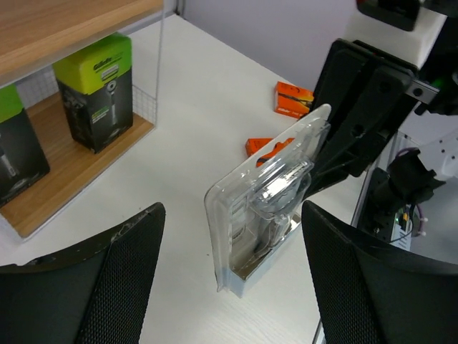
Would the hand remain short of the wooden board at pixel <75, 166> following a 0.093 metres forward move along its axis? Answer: yes
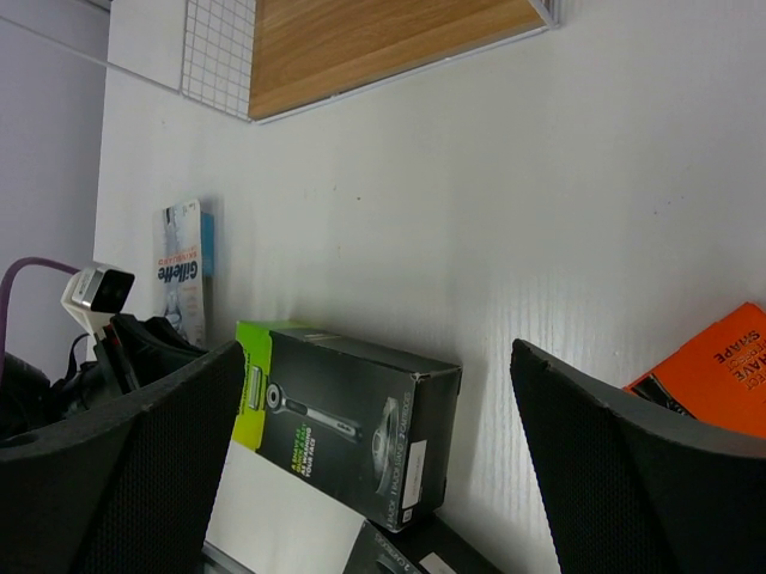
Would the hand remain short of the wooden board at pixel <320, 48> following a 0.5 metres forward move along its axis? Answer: no
